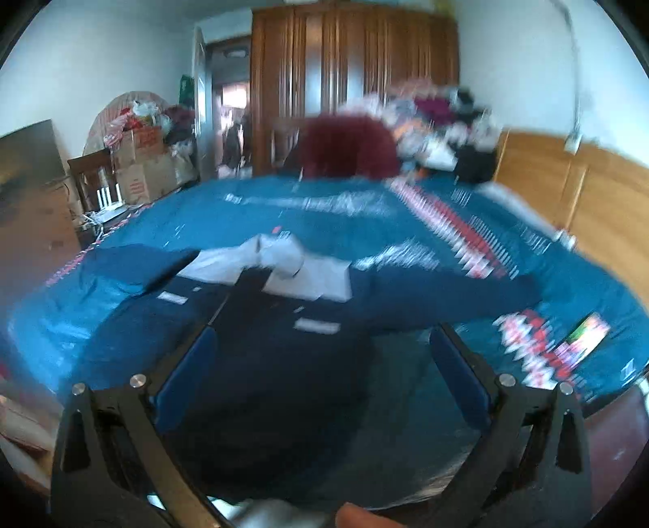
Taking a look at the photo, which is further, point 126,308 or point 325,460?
point 126,308

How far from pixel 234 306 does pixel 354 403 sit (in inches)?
11.77

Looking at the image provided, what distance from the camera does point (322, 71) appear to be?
5.800 ft

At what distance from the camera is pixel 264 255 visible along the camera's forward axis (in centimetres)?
65.3

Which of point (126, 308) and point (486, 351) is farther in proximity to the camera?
point (126, 308)

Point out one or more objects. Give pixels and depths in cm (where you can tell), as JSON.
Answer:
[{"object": "wooden headboard", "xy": [568, 187]}, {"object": "bed", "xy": [324, 215], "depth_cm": 93.3}, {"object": "jacket", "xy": [283, 365], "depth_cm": 36.5}]

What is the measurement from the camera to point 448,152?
1.35 m

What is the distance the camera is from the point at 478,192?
1.07 meters

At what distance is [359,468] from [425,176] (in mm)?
1664

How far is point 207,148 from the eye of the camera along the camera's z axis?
7.818ft

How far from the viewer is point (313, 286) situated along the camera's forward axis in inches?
21.80

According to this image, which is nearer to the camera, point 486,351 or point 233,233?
point 486,351

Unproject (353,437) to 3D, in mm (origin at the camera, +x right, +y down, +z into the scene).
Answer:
(41, 226, 259)

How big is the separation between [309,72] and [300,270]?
207.0 cm

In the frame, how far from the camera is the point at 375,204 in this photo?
1.04 metres

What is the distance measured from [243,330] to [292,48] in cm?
238.7

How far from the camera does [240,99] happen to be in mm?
2306

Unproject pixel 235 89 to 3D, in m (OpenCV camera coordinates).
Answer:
(-0.985, -1.943, 2.255)
